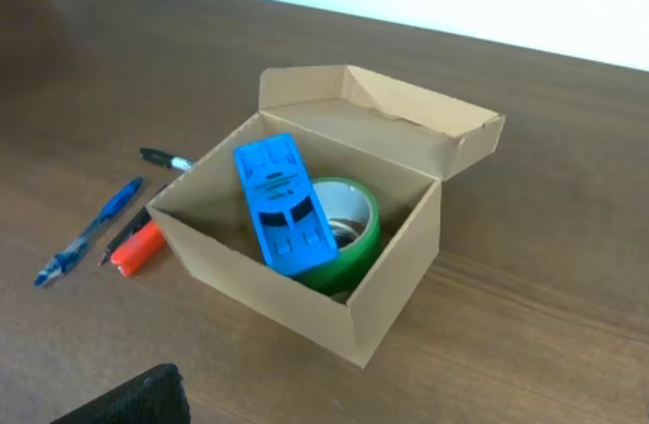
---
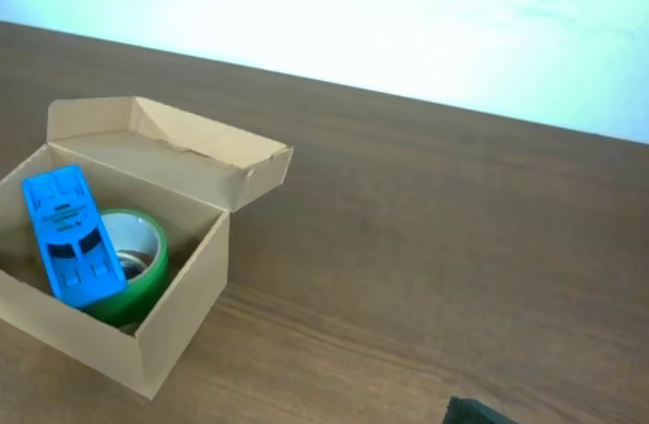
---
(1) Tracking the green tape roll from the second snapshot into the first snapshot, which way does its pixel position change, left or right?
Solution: right
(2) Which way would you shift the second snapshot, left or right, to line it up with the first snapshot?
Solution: right
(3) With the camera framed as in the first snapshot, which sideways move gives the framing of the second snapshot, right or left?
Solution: right
